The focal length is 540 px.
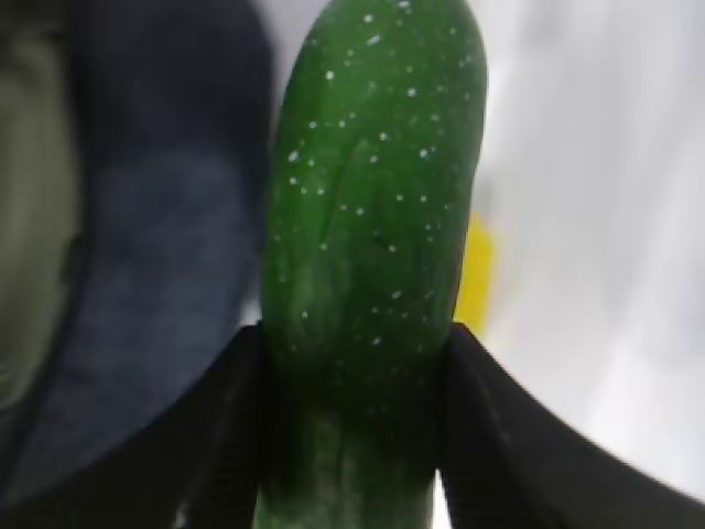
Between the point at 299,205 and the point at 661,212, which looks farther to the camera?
the point at 661,212

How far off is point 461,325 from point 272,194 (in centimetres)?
4.8

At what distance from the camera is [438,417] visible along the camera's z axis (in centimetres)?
10.5

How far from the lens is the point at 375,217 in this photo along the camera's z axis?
95 mm

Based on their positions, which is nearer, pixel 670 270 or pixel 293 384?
pixel 293 384

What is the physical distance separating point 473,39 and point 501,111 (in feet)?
0.350

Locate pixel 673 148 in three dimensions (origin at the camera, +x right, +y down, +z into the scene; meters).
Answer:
(0.112, -0.034, 0.192)

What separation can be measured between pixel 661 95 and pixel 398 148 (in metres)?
0.142

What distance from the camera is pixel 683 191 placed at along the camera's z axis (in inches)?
7.59

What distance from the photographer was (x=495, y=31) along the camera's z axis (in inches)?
7.85

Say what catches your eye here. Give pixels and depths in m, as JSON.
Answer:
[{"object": "cucumber", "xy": [375, 252], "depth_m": 0.096}]

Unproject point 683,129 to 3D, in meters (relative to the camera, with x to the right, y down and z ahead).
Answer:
(0.114, -0.040, 0.190)

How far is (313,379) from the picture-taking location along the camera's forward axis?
3.91 inches

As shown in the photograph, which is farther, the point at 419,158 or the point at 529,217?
the point at 529,217

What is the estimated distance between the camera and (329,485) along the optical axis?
0.101 metres

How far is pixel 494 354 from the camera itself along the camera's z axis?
0.216 meters

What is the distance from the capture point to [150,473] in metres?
0.067

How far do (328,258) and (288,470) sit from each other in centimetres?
4.2
